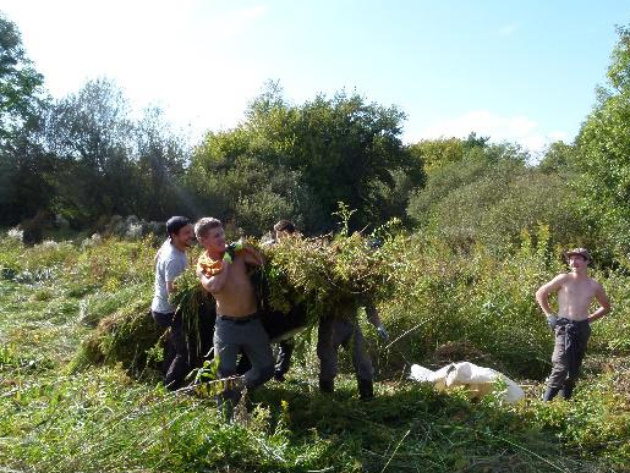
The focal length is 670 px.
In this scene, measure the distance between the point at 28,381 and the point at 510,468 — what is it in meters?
3.45

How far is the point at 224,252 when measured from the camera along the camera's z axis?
513 cm

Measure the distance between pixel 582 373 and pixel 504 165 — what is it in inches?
812

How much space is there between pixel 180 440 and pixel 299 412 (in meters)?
1.38

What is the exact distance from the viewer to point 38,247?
51.7 ft

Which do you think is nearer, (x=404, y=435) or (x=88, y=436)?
(x=88, y=436)

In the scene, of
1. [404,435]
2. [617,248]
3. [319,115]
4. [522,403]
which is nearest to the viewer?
[404,435]

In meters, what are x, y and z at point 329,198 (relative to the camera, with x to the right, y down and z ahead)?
(0.55, -1.41, 25.22)

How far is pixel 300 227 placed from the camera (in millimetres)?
21328

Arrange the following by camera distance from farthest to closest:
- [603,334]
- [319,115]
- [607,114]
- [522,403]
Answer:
[319,115]
[607,114]
[603,334]
[522,403]

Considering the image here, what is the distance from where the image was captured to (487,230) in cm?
2024

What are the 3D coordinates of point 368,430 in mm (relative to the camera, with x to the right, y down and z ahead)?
(390, 1409, 4821)

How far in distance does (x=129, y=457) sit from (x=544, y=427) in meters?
3.09

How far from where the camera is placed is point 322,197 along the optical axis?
25.1m

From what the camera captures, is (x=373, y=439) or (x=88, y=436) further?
(x=373, y=439)

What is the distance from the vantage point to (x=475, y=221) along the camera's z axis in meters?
21.5

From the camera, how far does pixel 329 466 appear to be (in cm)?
415

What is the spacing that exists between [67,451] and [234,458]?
39.7 inches

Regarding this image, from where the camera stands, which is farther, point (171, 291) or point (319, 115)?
point (319, 115)

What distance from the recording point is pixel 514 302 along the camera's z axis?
833cm

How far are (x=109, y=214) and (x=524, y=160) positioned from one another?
1845 cm

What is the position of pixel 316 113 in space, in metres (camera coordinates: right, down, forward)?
(0.06, -4.78, 26.28)

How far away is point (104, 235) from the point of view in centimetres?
1811
